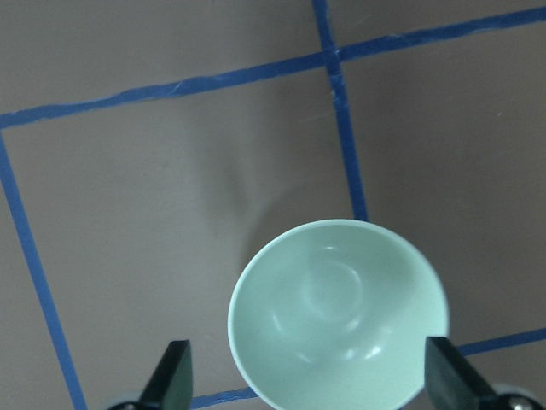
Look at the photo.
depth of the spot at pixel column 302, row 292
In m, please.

around 0.282 metres

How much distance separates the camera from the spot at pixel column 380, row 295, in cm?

around 27.7 centimetres

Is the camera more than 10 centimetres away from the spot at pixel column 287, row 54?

yes

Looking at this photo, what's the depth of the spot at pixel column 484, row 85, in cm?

around 27.6 centimetres

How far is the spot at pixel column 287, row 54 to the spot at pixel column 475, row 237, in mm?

around 190 millimetres

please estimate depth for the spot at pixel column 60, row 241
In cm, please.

around 28.4 centimetres

